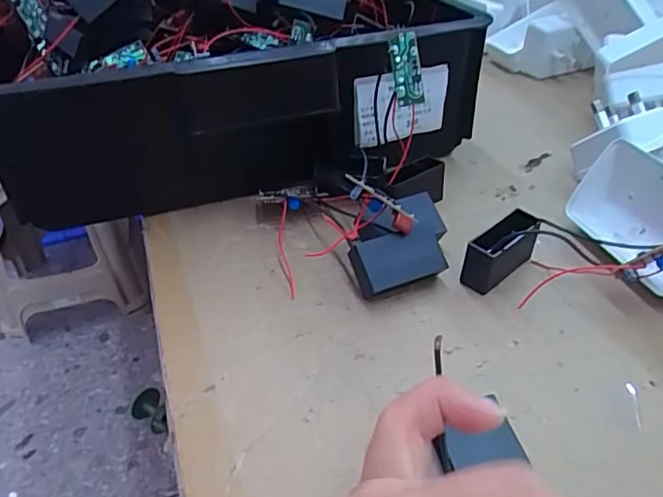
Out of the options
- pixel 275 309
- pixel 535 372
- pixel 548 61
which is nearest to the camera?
pixel 535 372

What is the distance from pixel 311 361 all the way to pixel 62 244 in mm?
1732

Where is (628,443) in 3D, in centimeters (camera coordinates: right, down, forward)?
(12.3, 8.1, 23.3)

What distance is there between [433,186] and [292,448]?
0.207 m

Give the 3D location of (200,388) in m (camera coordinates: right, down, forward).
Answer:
(-0.062, 0.066, 0.266)

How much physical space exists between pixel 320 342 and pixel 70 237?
1.697 metres

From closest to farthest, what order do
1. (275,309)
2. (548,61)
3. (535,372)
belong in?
(535,372), (275,309), (548,61)

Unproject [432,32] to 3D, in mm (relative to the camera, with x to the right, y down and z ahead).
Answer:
(67, -143, 371)

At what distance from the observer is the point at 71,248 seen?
70.71 inches

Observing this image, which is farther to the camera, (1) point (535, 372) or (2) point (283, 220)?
(2) point (283, 220)

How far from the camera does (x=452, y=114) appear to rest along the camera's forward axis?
0.425 metres

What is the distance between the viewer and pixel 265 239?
36.3 centimetres

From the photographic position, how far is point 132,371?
1.335 metres

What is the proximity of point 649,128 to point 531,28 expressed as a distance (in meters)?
0.237

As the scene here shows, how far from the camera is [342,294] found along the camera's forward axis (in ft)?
1.039

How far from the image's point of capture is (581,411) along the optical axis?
0.247 m

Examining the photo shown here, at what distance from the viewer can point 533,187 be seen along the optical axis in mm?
404

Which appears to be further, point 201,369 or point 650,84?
point 650,84

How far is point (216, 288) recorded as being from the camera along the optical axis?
0.330m

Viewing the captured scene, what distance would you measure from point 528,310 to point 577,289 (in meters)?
0.036

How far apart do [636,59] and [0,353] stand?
1.494 meters

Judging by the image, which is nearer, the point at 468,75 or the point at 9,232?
the point at 468,75

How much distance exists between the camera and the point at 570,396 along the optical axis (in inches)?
9.99
